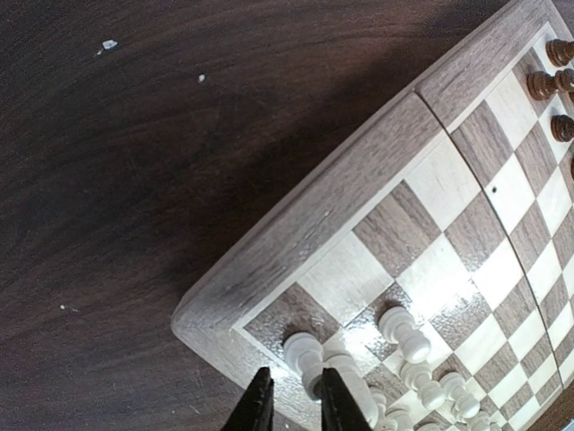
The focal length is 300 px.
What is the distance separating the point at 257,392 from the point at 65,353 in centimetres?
14.8

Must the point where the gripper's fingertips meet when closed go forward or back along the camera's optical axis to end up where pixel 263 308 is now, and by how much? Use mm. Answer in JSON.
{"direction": "forward", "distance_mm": 25}

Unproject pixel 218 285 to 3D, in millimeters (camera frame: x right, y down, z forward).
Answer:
(-30, 24, 115)

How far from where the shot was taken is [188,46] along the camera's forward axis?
118mm

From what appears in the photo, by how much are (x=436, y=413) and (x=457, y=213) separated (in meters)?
0.122

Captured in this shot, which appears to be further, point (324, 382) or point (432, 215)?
point (432, 215)

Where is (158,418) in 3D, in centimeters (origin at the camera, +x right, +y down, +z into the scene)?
(-8.7, 12.3, 15.2)

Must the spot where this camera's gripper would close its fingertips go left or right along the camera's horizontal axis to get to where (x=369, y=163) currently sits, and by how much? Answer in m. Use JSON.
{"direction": "right", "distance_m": 0.028}

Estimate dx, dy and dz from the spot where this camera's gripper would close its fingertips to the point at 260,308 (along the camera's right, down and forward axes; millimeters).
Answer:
(-15, -19, 25)

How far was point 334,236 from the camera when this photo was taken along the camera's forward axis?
0.116 metres

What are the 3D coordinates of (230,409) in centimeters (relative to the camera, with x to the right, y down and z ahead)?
(-3.8, 11.0, 15.5)

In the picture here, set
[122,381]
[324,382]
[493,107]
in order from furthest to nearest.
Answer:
[122,381] → [493,107] → [324,382]

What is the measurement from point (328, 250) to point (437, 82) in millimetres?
85

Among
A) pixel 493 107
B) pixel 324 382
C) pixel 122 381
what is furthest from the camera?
pixel 122 381

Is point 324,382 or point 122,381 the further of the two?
point 122,381

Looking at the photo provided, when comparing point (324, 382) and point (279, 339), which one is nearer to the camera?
point (324, 382)

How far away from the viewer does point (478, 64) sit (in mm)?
109

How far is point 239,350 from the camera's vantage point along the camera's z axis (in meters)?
0.121

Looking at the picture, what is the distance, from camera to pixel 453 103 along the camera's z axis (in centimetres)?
11.1

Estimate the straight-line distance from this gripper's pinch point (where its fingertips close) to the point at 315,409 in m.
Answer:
0.056

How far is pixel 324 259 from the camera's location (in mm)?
117

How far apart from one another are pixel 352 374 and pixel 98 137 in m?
0.157

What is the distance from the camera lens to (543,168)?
12.3 cm

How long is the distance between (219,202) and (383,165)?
73 mm

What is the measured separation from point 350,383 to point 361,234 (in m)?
0.060

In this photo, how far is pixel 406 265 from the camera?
122 millimetres

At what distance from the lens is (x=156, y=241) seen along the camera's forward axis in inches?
5.23
